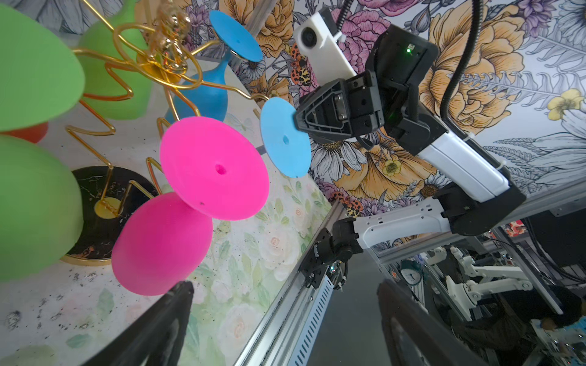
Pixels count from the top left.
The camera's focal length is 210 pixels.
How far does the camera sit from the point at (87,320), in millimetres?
269 millimetres
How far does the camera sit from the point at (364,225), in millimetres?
515 millimetres
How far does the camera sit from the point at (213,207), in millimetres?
121 millimetres
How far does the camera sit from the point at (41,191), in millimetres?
135 millimetres
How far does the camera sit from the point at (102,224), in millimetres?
312 millimetres
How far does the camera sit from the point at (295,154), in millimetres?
204 millimetres
